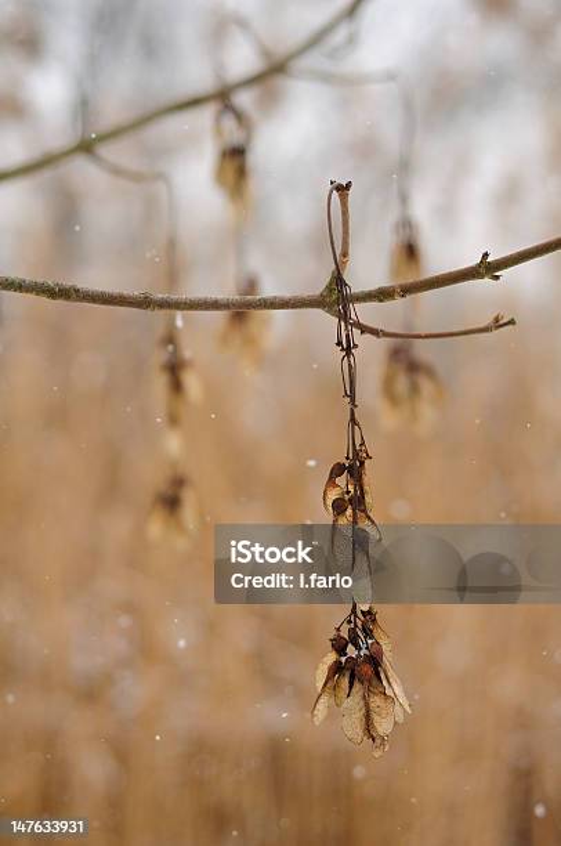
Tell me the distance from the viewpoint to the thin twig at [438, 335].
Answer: Approx. 667 mm.
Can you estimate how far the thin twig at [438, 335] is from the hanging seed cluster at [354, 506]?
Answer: Approx. 106 mm.
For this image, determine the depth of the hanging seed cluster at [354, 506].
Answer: Approx. 614 mm.
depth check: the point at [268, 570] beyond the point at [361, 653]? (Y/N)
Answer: Y.
